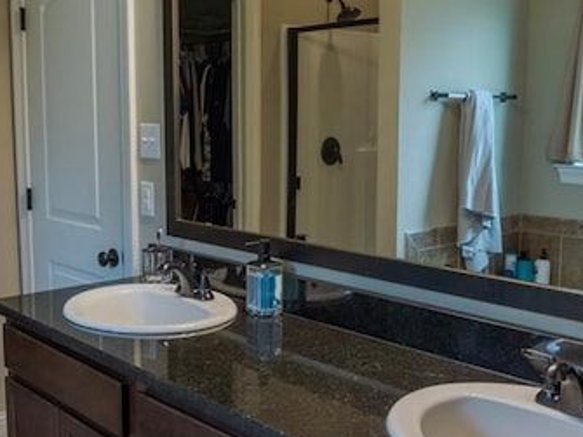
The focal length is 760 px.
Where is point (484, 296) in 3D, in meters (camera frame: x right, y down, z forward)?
(0.40, 0.16, 1.60)

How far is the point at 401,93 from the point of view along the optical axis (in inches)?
69.3

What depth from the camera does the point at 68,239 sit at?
9.51 feet

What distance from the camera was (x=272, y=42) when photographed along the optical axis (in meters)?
2.10

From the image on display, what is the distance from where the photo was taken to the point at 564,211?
152 cm

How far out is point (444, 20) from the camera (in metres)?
1.66

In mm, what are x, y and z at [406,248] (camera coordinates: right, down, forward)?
(266, 69, 1769)

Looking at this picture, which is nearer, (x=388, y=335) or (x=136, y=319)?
(x=388, y=335)

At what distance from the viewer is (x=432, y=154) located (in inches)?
67.7

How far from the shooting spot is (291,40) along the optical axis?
80.9 inches

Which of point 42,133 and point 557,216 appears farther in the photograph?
point 42,133

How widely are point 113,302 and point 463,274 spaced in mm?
1042

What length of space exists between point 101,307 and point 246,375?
0.73m

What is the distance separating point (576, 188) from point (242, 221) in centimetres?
100

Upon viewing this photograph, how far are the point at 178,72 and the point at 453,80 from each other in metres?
1.01

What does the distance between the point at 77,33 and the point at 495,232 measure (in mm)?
1775

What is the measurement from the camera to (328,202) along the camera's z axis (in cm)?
196

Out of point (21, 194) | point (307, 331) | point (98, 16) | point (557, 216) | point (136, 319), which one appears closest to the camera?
point (557, 216)

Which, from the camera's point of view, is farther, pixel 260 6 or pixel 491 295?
pixel 260 6

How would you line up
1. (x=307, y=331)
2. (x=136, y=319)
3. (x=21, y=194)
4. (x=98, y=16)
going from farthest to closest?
(x=21, y=194)
(x=98, y=16)
(x=136, y=319)
(x=307, y=331)

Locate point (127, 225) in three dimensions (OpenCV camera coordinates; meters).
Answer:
(-0.56, 0.02, 2.59)

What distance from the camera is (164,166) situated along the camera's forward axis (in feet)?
8.03

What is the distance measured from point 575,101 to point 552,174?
15cm
